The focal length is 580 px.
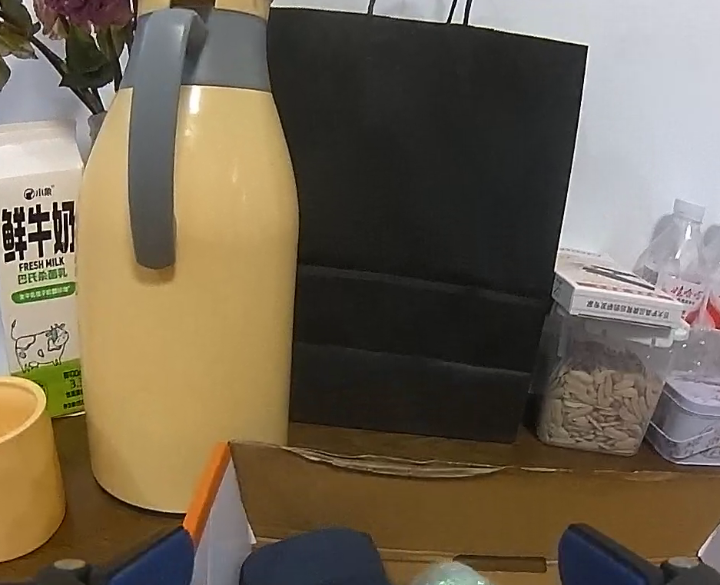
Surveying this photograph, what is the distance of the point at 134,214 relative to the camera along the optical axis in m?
0.25

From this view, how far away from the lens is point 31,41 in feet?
1.15

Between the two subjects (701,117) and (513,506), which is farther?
(701,117)

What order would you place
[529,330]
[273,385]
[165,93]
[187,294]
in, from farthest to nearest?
[529,330]
[273,385]
[187,294]
[165,93]

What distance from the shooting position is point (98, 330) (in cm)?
30.1

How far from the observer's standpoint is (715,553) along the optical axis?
0.29 metres

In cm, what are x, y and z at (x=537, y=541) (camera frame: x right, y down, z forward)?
(10.5, 14.4, 30.2)

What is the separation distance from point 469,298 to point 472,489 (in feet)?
0.58

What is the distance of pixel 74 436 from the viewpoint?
39.1 cm

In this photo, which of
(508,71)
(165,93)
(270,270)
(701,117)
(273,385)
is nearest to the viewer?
(165,93)

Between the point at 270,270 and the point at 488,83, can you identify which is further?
the point at 488,83

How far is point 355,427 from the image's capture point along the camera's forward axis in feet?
1.52

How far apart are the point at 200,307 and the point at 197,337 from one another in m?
0.02

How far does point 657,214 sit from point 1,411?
0.59 metres

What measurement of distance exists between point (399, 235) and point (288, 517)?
22.5cm

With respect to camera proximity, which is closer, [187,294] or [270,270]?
[187,294]

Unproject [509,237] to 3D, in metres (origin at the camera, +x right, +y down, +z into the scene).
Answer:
(0.111, -0.043, 0.422)

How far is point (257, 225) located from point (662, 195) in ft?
1.40

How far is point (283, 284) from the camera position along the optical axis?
33.6 cm

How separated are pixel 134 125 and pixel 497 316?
302 mm

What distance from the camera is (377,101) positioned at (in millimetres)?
412

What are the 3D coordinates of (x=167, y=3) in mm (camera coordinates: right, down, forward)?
(-104, -161, 273)

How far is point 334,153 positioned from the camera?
42.3 centimetres
